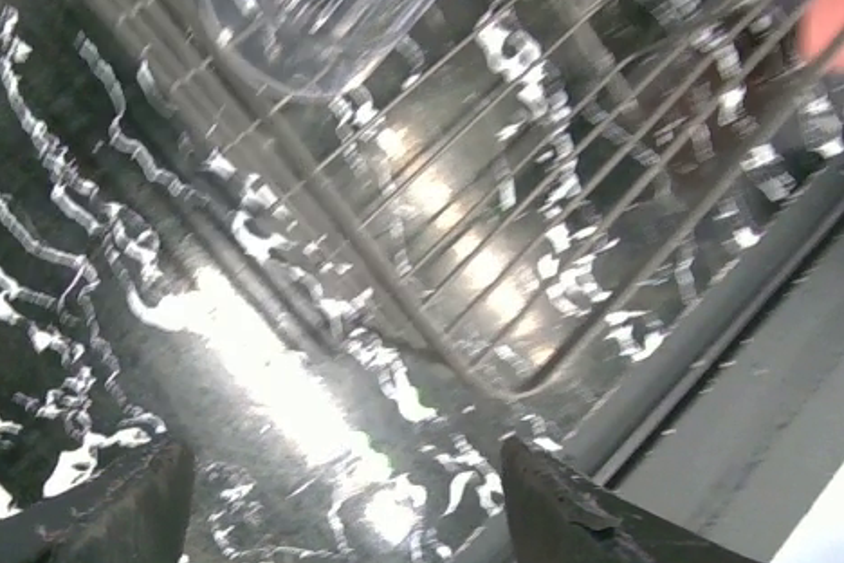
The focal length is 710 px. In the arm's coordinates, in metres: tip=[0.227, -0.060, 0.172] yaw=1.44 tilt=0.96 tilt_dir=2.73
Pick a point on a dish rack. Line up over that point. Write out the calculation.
Dish rack: pixel (534, 129)
Where the gripper would land: (210, 420)
Error right in the image ≈ 0.165 m
Error up in the image ≈ 0.151 m
Image right, in the arm's axes = (cos(yaw), sin(yaw)) = (cos(1.44), sin(1.44)) = (0.130, 0.991)
Image up, in the arm's axes = (-sin(yaw), cos(yaw)) = (-0.991, 0.130)
Move = error right × image right + error up × image up = 0.165 × (0.130, 0.991) + 0.151 × (-0.991, 0.130) = (-0.128, 0.183) m
Goal = tip + move = (0.227, -0.060) + (-0.128, 0.183) = (0.099, 0.123) m
Distance to move = √((-0.128)² + 0.183²) = 0.223 m
Lined up before moving (within 0.02 m)? 0.223 ≥ 0.02, so no
